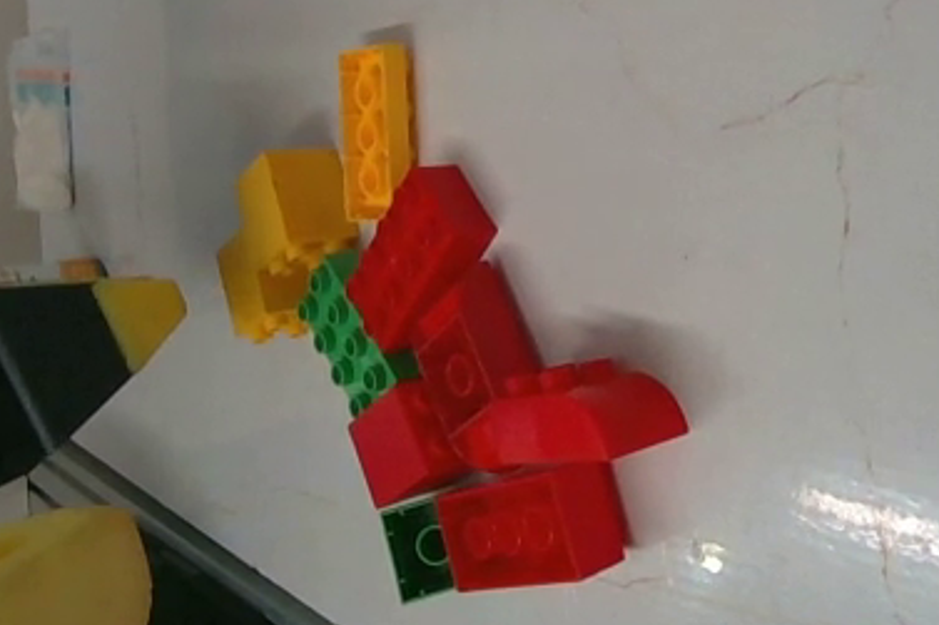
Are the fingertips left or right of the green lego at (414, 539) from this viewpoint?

Right.

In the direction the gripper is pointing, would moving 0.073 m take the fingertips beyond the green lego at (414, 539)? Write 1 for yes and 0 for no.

0

